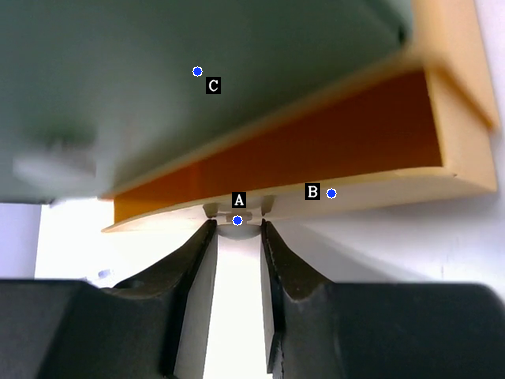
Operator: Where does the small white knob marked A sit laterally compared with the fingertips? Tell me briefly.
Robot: 1 millimetre to the left or so.
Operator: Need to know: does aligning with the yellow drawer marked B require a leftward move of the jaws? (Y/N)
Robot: N.
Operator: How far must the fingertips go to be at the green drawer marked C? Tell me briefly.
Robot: 102 millimetres.
